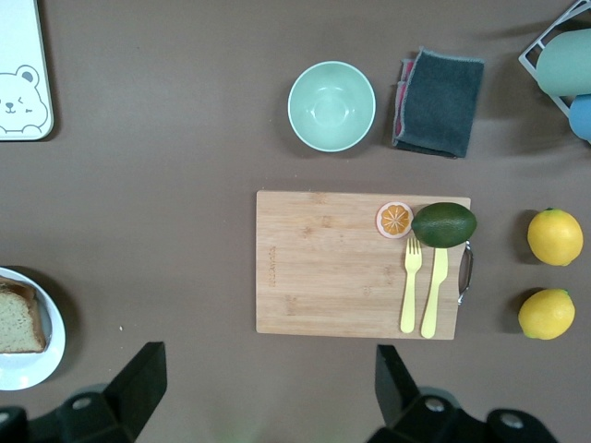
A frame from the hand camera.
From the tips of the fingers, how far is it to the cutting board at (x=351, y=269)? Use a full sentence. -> The cutting board at (x=351, y=269) lies roughly 0.415m from the fingertips.
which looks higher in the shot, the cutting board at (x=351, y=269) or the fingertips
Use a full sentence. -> The cutting board at (x=351, y=269) is higher in the shot.
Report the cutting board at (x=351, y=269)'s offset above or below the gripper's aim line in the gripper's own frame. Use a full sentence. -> The gripper's vertical error to the cutting board at (x=351, y=269), expressed in its own frame, is 0.060m down.
